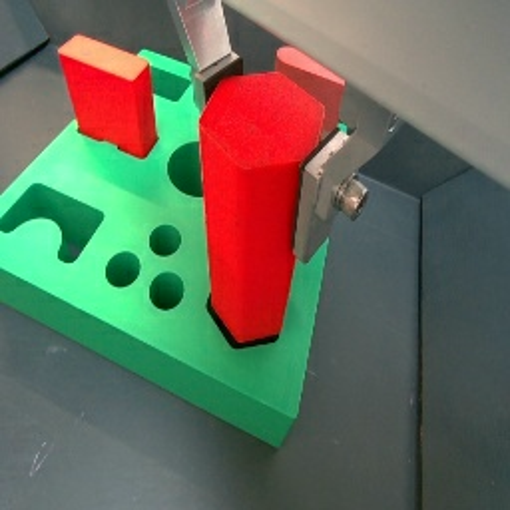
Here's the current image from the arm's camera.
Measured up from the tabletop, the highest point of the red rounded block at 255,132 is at 15.1 centimetres.
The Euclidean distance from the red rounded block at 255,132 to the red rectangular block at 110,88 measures 15.7 centimetres.
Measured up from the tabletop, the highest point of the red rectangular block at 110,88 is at 10.0 centimetres.
